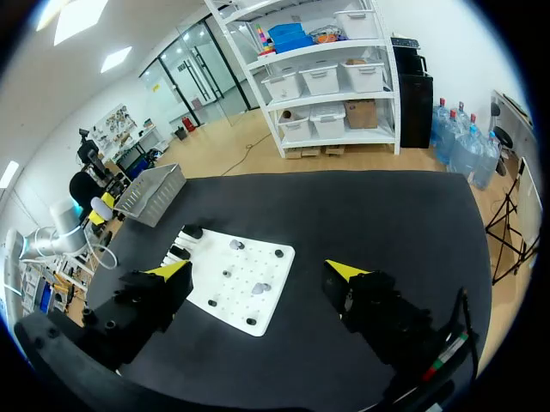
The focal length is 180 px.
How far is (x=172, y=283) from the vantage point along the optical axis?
0.251ft

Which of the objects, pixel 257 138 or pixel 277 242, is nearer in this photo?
pixel 277 242

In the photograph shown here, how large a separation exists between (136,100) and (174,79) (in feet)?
3.760

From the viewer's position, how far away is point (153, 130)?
12.461 feet

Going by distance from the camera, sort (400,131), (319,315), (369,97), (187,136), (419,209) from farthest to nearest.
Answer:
(187,136) > (400,131) > (369,97) > (419,209) > (319,315)

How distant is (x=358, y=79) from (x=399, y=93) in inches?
13.51

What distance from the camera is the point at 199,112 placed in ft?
12.698

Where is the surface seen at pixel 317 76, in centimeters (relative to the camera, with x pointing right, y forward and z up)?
(39.8, 108.1, 91.8)

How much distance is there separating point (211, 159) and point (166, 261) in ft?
7.624

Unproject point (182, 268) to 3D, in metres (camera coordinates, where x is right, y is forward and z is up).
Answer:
(-0.047, 0.092, -0.039)

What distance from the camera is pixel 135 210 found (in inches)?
26.62

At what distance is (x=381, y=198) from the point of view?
28.8 cm

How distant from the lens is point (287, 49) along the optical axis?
39.22 inches

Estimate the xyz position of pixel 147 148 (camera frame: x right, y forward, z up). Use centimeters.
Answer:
(-287.5, 370.2, 126.9)

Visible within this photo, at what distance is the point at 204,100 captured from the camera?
358.6cm

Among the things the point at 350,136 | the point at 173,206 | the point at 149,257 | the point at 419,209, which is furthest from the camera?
the point at 350,136

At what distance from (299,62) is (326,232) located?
1777 mm

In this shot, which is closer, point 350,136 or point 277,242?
point 277,242

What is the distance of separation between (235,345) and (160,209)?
480 mm

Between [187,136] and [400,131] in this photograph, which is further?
[187,136]

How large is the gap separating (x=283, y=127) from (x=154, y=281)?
5.549ft

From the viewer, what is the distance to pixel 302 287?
0.247 m

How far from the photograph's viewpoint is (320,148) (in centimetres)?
166.7
